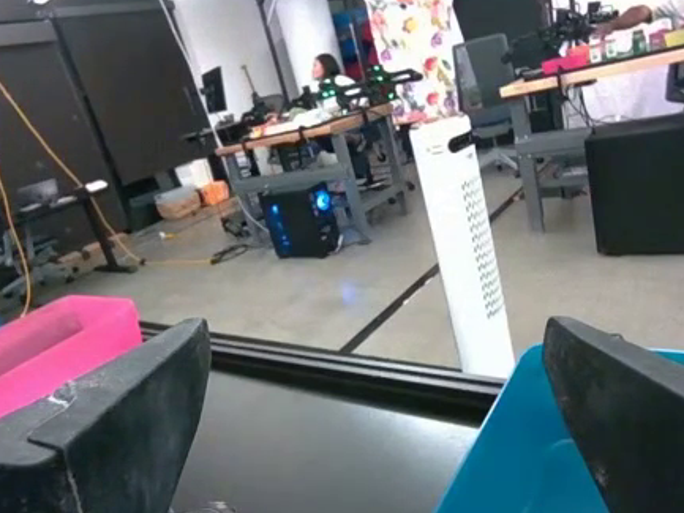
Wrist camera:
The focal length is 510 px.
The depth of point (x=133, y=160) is 5207 millimeters.
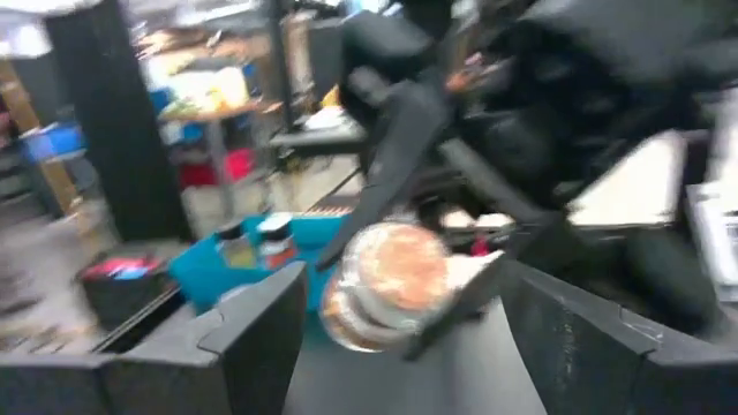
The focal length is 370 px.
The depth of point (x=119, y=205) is 2918 millimeters.
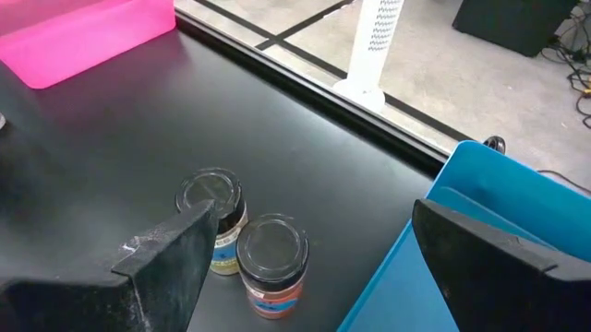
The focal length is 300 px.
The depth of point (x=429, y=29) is 2226 millimeters.
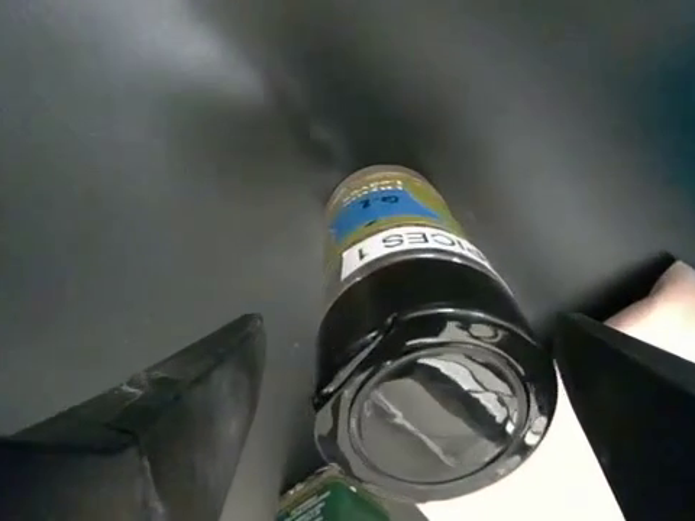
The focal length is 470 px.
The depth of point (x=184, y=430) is 71 millimeters.
